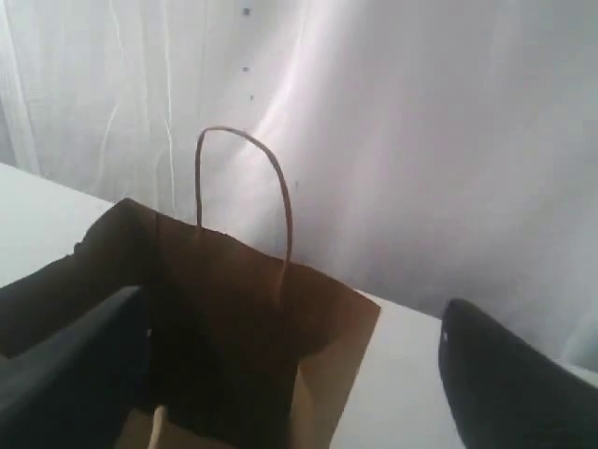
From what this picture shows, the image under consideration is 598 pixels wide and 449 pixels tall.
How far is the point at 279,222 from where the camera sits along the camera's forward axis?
0.78 meters

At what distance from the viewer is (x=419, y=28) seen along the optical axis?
552 mm

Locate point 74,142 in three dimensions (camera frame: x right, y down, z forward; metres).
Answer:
(-0.418, -0.117, 0.869)

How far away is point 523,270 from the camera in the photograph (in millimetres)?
667

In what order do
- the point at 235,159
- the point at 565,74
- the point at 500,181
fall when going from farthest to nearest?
the point at 235,159 → the point at 500,181 → the point at 565,74

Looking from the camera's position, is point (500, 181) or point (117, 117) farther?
point (117, 117)

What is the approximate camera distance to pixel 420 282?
2.430 ft

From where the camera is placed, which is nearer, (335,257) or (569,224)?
(569,224)

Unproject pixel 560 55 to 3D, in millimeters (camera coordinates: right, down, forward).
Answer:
(291, -166, 516)

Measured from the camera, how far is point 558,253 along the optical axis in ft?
2.08

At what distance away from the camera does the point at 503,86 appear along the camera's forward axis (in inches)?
21.74

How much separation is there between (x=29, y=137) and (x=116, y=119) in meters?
0.23

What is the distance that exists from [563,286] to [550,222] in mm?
109

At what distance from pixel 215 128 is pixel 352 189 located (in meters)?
0.24

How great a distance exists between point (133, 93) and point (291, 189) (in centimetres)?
30.5

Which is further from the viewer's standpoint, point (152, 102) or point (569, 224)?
point (152, 102)

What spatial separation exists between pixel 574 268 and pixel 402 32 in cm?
39.6

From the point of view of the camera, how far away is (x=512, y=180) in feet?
1.99

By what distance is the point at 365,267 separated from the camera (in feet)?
2.51

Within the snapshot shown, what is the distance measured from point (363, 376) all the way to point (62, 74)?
68.4 cm

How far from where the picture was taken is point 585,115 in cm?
53.7

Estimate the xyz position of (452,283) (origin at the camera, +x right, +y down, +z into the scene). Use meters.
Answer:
(0.242, 0.123, 0.722)

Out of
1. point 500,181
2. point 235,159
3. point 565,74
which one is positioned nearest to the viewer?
point 565,74
